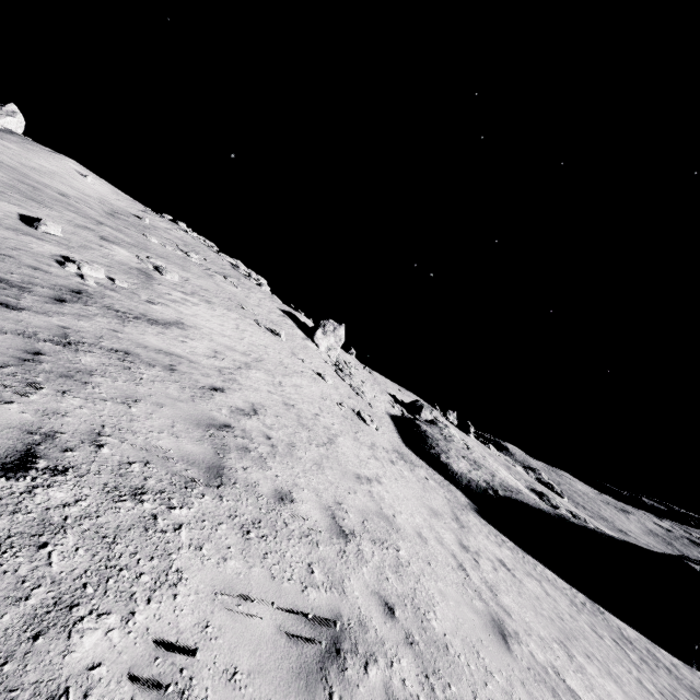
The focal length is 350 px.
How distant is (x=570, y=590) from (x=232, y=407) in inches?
706

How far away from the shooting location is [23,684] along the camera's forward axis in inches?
67.9

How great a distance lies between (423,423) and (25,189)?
95.9 ft

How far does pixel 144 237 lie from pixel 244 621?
1093 inches

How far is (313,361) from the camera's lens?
25359 mm

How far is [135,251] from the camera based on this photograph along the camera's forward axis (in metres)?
18.9

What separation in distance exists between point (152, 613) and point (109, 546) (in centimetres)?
64

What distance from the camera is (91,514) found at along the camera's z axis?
9.50 ft

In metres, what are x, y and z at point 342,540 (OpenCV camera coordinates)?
(-0.11, 2.84, 5.21)

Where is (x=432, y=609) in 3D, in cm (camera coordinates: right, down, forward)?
(116, 366, 493)

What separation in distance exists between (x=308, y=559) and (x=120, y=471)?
92.1 inches

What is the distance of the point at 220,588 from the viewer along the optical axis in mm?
3000

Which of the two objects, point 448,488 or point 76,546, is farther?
point 448,488

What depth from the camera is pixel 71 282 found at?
979 cm

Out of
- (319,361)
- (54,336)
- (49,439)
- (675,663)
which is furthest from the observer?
(319,361)

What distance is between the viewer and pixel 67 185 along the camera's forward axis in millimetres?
25391

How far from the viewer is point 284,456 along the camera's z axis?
7.05 metres

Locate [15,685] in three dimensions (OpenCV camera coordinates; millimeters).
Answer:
(-1627, 1632, 1704)

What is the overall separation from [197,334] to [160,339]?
318 cm

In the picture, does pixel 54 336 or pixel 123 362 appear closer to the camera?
pixel 54 336

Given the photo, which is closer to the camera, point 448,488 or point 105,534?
point 105,534

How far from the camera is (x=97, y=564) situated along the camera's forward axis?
2.53 meters

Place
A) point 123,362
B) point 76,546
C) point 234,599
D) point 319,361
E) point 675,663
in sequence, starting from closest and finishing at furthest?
point 76,546 < point 234,599 < point 123,362 < point 675,663 < point 319,361
